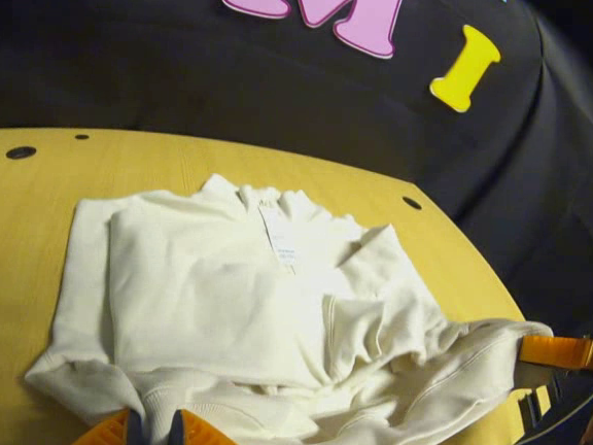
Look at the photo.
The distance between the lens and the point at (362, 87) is 63 cm.
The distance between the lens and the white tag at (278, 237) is 44 cm.
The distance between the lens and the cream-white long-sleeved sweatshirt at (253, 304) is 28 cm.
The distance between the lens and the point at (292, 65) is 56 cm.
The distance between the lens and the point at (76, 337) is 20 cm.
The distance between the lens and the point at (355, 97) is 65 cm.
